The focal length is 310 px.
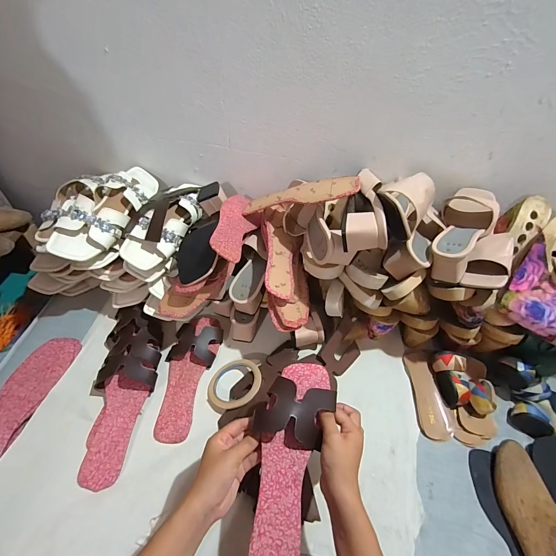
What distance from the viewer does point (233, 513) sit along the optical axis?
0.455 meters

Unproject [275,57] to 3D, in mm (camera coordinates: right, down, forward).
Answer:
(-4, -362, 503)

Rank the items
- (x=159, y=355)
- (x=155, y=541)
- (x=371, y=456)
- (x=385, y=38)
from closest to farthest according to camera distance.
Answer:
(x=155, y=541)
(x=385, y=38)
(x=371, y=456)
(x=159, y=355)

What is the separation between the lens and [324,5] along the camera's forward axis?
44.4 cm

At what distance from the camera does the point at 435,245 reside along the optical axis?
50.1cm

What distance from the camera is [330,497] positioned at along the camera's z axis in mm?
356

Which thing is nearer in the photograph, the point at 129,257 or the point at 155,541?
the point at 155,541

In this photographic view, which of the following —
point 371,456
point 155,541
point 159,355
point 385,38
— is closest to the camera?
point 155,541

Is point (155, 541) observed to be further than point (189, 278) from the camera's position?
No

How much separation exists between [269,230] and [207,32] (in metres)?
0.334

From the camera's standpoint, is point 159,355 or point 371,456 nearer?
point 371,456

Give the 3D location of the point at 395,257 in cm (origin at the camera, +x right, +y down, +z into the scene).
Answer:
(19.6, -3.4, 51.2)

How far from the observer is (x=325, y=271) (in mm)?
538

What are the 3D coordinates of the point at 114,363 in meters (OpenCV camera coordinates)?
(-0.297, 0.156, 0.554)

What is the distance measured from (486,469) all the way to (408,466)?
0.459ft

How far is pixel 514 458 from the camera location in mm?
523

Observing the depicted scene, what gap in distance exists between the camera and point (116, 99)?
1.918ft

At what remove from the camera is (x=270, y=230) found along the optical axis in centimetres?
59.8

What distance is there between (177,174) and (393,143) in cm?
45.8

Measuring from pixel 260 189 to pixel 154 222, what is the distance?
0.823ft

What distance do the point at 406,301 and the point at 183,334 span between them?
0.436m

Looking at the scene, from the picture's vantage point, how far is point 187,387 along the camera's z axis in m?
0.573

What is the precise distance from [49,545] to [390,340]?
25.73 inches
